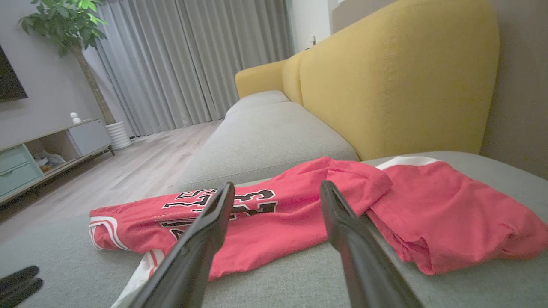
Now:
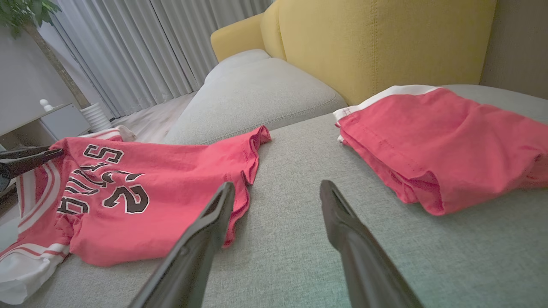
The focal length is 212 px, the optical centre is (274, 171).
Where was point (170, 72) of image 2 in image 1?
[194, 101]
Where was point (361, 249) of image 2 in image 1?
on the gripper
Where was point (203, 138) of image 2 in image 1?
[223, 172]
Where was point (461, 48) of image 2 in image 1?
[463, 119]
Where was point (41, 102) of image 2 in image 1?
[71, 114]
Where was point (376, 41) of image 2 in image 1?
[387, 107]
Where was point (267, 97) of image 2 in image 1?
[285, 141]
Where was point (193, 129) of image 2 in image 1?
[215, 162]
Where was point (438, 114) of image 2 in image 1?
[434, 187]
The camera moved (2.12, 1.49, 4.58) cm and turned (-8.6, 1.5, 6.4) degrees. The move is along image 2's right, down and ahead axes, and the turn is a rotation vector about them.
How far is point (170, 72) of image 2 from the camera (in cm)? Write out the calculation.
Same point in image 1: (194, 101)
Lens distortion: small
Without the rotation = (194, 101) rotated by (8.6, -1.5, -6.4) degrees = (173, 73)
Shift in x = 173 - 170 = 3 px, too small to triangulate
Estimated depth ≈ 324.4 cm
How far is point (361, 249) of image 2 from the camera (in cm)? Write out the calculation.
Same point in image 1: it moves with the camera, so can't triangulate
Estimated depth ≈ 7.1 cm
